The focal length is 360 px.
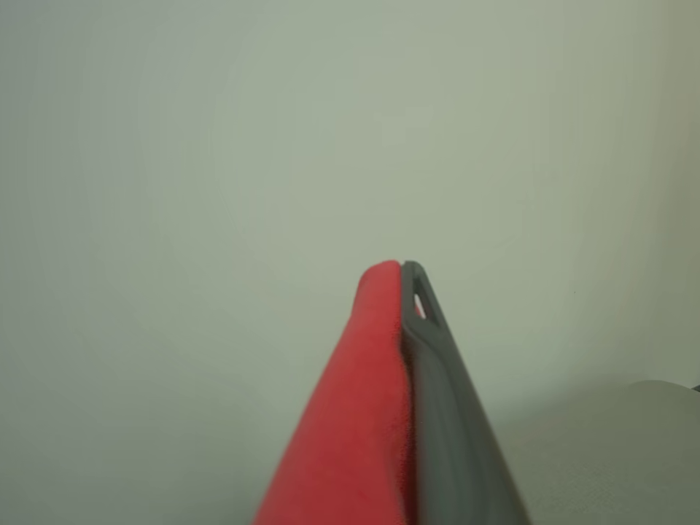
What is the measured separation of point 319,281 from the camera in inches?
26.36

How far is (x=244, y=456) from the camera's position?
69.0 cm

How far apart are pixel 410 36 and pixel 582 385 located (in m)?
0.929

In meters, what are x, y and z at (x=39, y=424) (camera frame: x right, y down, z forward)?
(-0.503, 0.262, 0.593)

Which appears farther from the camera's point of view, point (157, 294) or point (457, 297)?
point (457, 297)

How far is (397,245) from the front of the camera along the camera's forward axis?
0.695 meters

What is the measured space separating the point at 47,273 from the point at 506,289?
82.8 cm

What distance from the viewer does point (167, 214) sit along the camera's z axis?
23.25 inches

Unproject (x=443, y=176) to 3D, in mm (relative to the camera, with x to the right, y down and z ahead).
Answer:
(182, -166, 696)

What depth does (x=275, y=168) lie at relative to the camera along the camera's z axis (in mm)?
618

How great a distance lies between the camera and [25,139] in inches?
20.83

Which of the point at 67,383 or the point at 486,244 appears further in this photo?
the point at 486,244

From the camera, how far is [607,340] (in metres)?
0.894

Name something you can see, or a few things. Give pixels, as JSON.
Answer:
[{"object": "red clothing", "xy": [359, 400]}]

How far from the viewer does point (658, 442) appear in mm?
537

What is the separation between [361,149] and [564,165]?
466 millimetres

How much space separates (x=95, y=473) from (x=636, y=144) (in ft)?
4.292
